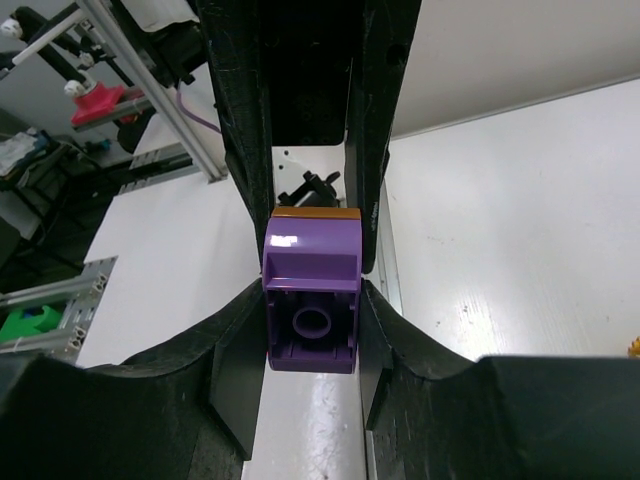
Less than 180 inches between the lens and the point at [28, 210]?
Yep.
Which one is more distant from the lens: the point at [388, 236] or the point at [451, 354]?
Comparing how far the point at [388, 236] and the point at [451, 354] are from the camera, the farther is the point at [388, 236].
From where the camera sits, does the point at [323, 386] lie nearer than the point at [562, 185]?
Yep.
